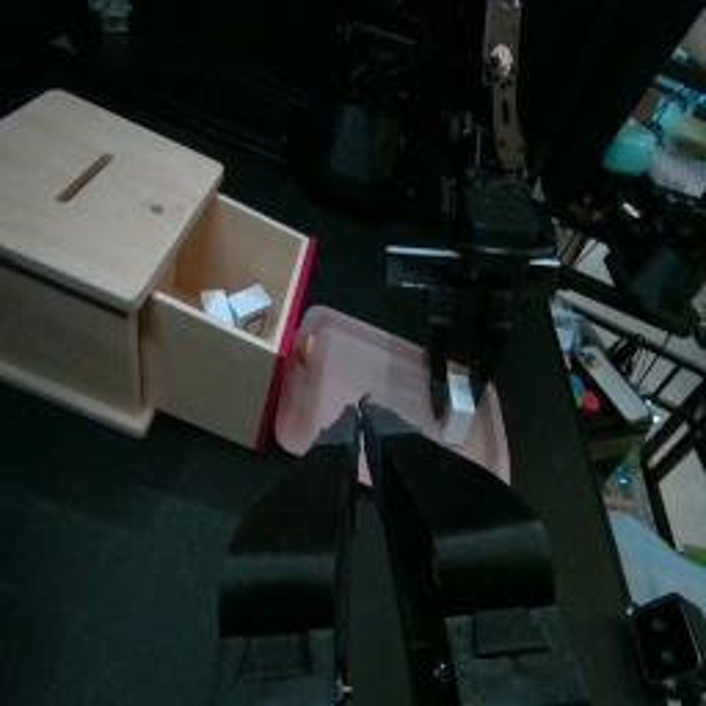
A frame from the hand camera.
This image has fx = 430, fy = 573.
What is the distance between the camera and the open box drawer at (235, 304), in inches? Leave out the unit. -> 15.4
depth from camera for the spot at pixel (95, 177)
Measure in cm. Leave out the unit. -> 33.8
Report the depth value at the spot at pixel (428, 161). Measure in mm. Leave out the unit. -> 752
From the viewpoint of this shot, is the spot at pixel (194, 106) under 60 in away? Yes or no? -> yes
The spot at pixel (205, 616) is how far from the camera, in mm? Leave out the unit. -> 288
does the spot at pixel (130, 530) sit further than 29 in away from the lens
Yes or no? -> no
